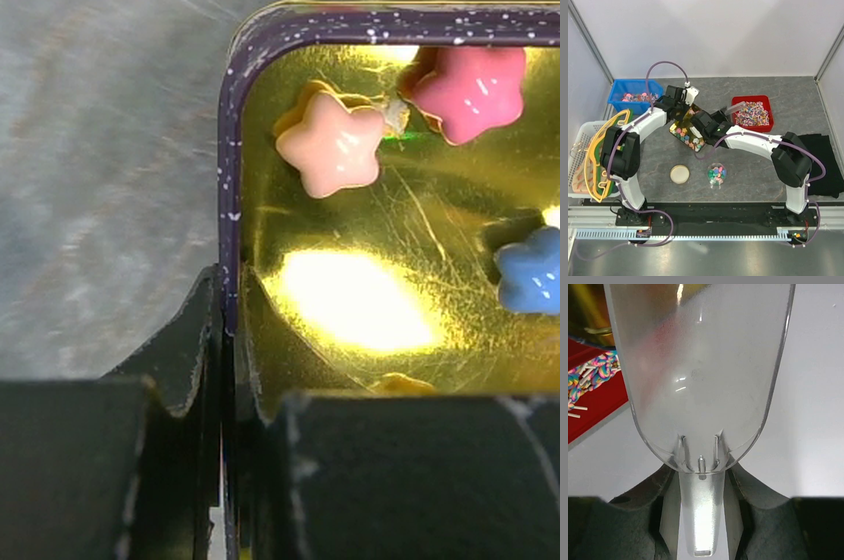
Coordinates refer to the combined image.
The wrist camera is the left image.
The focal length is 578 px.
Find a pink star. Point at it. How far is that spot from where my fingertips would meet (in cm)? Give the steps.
Where the fingertips would meet: at (231, 281), depth ≈ 14.9 cm
Pink star: at (467, 92), depth ≈ 12.3 cm
Forward = object depth − fingertip depth = 12.3 − 14.9 = -2.6 cm
Right of the fingertips ≈ 5.1 cm
Down from the fingertips ≈ -4.4 cm
Distance = √(forward² + right² + down²) = √((-2.6)² + 5.1² + (-4.4)²) = 7.2 cm
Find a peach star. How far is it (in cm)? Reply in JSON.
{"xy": [333, 143], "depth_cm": 13.2}
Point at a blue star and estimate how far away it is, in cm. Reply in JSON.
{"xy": [541, 271], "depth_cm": 14.2}
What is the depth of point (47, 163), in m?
0.24
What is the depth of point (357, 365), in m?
0.17
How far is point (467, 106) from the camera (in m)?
0.12
